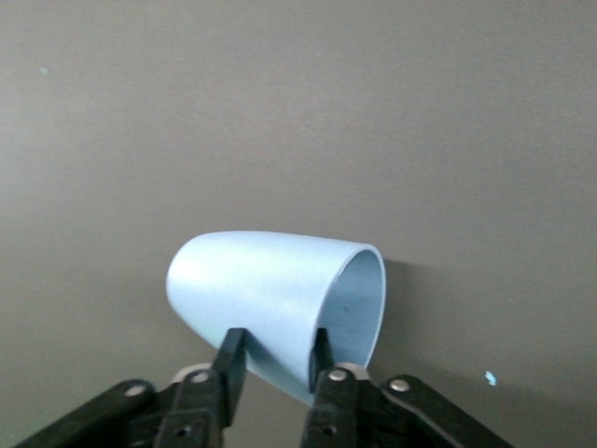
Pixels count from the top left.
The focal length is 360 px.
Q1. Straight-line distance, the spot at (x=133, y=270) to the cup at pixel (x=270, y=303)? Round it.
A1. 0.18m.

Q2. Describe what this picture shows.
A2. A smooth cup lies on its side on a plain surface, with the two fingers of a gripper reaching in at the bottom of the view.

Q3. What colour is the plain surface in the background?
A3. It is a greyish brown.

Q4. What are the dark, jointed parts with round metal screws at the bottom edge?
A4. the gripper's fingers

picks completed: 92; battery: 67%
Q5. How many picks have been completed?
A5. 92 picks

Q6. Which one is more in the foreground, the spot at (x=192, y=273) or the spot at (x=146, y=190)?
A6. The spot at (x=192, y=273).

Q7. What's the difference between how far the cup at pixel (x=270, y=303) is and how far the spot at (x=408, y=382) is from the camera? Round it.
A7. 0.04m.

